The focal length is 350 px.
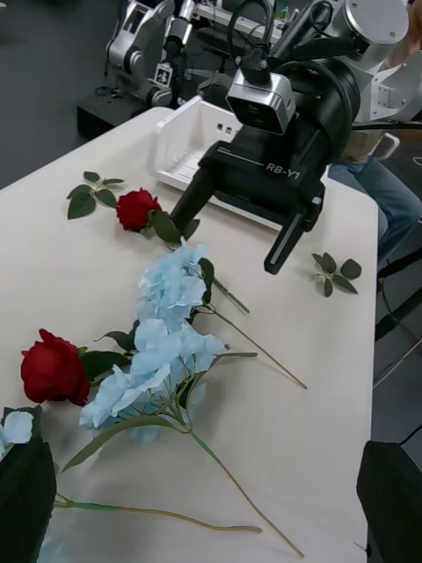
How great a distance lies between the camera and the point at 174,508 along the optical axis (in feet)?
1.193

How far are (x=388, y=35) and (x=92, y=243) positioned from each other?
492mm

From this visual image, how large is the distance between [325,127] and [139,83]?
7.070 feet

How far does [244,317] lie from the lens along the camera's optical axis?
1.876ft

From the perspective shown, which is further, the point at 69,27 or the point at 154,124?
the point at 69,27

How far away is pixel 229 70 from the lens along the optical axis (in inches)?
140.29

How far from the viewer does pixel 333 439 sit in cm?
46.2

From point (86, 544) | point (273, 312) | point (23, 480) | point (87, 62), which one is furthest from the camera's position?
point (87, 62)

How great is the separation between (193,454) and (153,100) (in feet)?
7.550

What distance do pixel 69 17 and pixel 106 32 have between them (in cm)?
50.1

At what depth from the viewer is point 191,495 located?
1.230 feet

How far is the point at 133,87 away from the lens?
7.071ft

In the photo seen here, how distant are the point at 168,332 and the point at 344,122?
0.247m

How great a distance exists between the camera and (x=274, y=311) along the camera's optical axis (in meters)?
0.597

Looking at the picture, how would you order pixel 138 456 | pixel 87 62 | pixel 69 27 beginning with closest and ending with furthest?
pixel 138 456, pixel 87 62, pixel 69 27

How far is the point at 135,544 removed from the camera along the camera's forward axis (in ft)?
1.096

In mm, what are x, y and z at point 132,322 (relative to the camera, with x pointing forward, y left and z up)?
(510, 113, -60)

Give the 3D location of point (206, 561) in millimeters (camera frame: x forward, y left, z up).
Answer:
(339, 3, -279)

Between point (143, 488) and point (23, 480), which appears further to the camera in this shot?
point (143, 488)

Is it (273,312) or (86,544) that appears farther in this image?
(273,312)

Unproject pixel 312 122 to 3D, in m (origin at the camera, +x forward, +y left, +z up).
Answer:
(0.287, -0.087, 0.133)

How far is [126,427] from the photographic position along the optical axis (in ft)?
1.092

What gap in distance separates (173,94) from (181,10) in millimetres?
546
